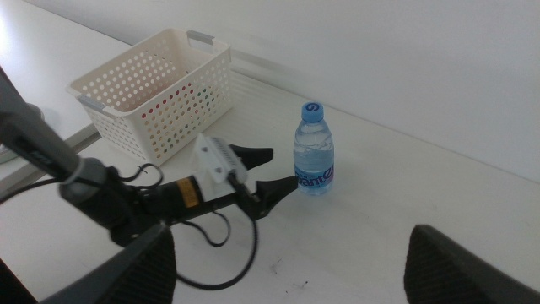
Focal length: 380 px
### how far forward must the claw go to be level with the blue cap near [312, 109]
Answer in inches. Don't use digits.
sixteen inches

### L/R offset to the blue cap near [312, 109] from the tips (inches)? Don't use digits.
two inches right

### How far is the bottle near [314, 143] beyond where the jaws currently end, along the gripper axis (inches)? Don't use digits.
seventeen inches

